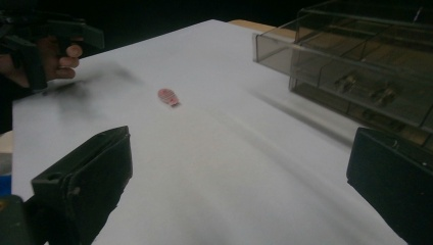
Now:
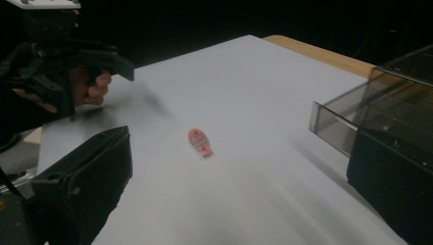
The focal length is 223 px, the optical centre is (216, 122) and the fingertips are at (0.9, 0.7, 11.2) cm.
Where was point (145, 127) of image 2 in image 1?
[118, 93]
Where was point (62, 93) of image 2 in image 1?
[36, 48]
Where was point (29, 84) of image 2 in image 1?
[1, 43]
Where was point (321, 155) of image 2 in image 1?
[272, 96]
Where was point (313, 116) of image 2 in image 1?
[254, 49]
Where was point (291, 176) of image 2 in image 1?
[247, 111]
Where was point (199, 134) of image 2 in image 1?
[167, 92]
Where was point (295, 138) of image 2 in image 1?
[251, 87]
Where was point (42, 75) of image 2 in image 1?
[13, 35]
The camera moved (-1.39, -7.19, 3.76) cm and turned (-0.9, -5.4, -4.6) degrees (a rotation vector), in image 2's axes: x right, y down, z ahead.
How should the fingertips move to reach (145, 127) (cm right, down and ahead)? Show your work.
Same point in image 1: (118, 93)
Lens distortion: small
With the camera's turn undone = (118, 93) rotated by (0.9, 5.4, 4.6) degrees = (145, 84)
Disparity in y = 84 − 127 = -43 px
Pixels from centre = 84 − 122 = -38 px
Depth = (focal length × move down − pixels from centre × move ahead) ÷ disparity = (223 × (-7.19) − (-38) × 3.76) ÷ (-43) = (-1603.37 − (-142.88)) ÷ (-43) = -1460.49 ÷ (-43) = 34.0 cm
Right of the camera = (x − centre x) × depth ÷ focal length = (145 − 216) × 34.0 ÷ 223 = -10.8 cm
Down from the camera = (y − centre y) × depth ÷ focal length = (127 − 122) × 34.0 ÷ 223 = 0.8 cm
From the fingertips = (right, down, depth) − fingertips = (-10.8, 0.8, 34.0) − (0.9, 0.7, 11.2) = (-11.7, 0.1, 22.8) cm
Between the fingers? no
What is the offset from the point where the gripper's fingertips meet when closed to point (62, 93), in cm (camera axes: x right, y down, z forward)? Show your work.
Same point in image 1: (36, 48)
Lens distortion: small
With the camera's turn undone = (36, 48) rotated by (0.9, 5.4, 4.6) degrees = (74, 37)
Disparity in y = 37 − 93 = -56 px
Pixels from centre = 37 − 122 = -85 px
Depth = (focal length × move down − pixels from centre × move ahead) ÷ disparity = (223 × (-7.19) − (-85) × 3.76) ÷ (-56) = (-1603.37 − (-319.6)) ÷ (-56) = -1283.77 ÷ (-56) = 22.9 cm
Right of the camera = (x − centre x) × depth ÷ focal length = (62 − 216) × 22.9 ÷ 223 = -15.8 cm
Down from the camera = (y − centre y) × depth ÷ focal length = (93 − 122) × 22.9 ÷ 223 = -3.0 cm
From the fingertips = (right, down, depth) − fingertips = (-15.8, -3.0, 22.9) − (0.9, 0.7, 11.2) = (-16.7, -3.7, 11.7) cm
Between the fingers? no
